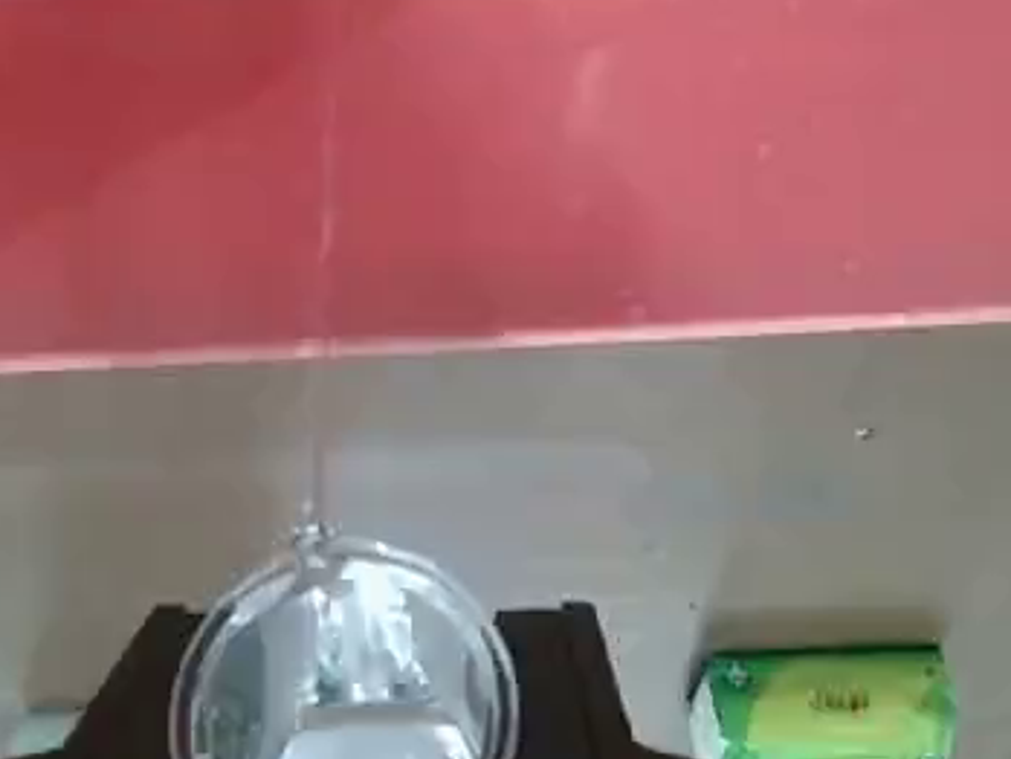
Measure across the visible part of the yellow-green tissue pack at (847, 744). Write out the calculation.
True size ≈ 14.0 cm
Opposite edges: (693, 749), (951, 741)
Size in pixels = sqrt((951 - 693)^2 + (749 - 741)^2) = 258 px
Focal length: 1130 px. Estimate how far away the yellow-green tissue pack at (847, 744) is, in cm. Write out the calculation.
Distance from the camera = focal length * true size / size in pixels = 1130 * 14.0 / 258 = 61.3 cm
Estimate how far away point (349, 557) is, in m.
0.132
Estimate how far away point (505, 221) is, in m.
0.214
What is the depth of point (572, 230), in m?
0.212
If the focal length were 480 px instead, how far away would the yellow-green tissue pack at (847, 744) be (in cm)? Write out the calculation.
Distance from the camera = focal length * true size / size in pixels = 480 * 14.0 / 258 = 26.0 cm
